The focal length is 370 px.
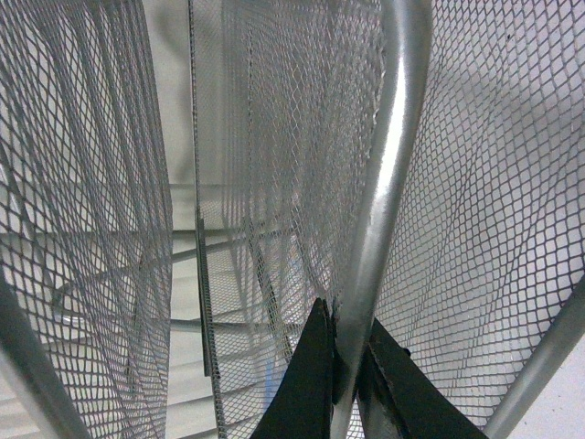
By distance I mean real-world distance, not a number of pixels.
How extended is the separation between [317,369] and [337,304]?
14mm

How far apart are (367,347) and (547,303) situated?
0.046 meters

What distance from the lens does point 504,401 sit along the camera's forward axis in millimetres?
97

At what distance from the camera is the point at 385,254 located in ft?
0.208

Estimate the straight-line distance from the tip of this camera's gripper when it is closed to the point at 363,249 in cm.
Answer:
4.1

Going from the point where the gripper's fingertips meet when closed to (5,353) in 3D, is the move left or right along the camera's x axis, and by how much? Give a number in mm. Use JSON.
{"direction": "left", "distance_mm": 58}

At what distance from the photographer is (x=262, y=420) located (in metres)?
0.061

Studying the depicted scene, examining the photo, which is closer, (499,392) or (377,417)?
(377,417)

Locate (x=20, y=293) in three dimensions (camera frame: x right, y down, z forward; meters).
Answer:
(-0.060, 0.015, 0.079)

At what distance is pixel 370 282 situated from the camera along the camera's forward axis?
0.064 metres

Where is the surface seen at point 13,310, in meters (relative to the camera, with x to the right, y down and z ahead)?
(-0.050, 0.015, 0.064)

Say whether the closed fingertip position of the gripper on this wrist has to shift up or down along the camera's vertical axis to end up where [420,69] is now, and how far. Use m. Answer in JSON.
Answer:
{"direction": "up", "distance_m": 0.047}

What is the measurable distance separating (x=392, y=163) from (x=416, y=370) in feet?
0.134

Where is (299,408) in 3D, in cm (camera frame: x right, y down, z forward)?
(0.1, 3.2, 6.3)

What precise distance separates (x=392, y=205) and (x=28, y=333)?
71 mm

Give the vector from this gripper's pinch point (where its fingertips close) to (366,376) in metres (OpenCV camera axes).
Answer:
(0.008, 0.010, -0.024)

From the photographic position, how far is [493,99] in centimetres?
10.0

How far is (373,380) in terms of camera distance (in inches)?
2.85

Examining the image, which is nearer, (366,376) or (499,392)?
(366,376)

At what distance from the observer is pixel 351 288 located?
0.069m

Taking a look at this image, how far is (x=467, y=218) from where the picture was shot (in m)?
0.108

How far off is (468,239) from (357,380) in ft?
0.182

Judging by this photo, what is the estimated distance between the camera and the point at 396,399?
0.211ft

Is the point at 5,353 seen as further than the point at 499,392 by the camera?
No

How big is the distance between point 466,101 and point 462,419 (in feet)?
0.286
